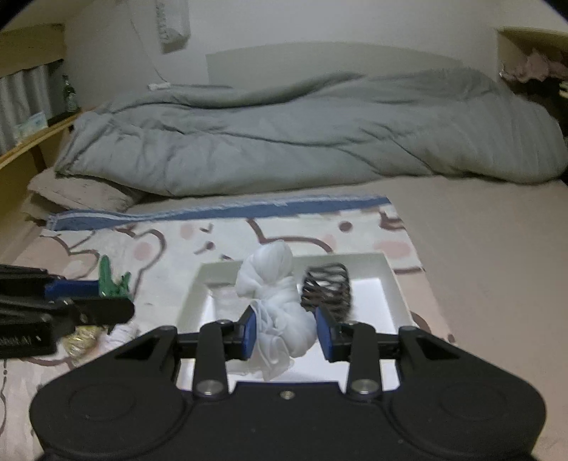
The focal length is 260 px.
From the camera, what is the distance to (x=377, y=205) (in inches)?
20.01

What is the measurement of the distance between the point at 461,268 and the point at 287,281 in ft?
1.23

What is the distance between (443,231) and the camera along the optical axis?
1.508ft

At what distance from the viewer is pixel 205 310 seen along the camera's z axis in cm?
36.1

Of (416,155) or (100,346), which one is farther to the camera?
(416,155)

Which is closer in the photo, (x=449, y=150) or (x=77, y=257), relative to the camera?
(x=77, y=257)

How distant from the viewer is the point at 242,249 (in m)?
0.45

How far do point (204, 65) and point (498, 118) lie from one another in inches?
45.91

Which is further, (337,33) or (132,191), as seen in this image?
(337,33)

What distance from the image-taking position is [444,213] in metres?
0.51

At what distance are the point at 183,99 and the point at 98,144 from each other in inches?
13.62

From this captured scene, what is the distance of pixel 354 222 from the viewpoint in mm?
471

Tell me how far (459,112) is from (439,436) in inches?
35.54

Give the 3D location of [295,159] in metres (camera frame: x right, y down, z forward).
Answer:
(0.015, -0.216, 0.626)

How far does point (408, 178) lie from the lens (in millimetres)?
643

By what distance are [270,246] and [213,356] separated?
82 mm

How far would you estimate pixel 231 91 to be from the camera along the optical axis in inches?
31.64

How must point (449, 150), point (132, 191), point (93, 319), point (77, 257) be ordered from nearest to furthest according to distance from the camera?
point (93, 319) → point (77, 257) → point (449, 150) → point (132, 191)

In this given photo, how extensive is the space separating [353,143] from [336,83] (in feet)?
1.33

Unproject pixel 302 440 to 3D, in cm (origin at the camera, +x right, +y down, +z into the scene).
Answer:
(0.3, 3.7, 4.1)

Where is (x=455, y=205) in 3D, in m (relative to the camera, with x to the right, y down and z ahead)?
(0.390, -0.098, 0.529)

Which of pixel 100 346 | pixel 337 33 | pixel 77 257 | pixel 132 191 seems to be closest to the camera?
pixel 100 346

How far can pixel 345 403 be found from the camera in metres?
0.05
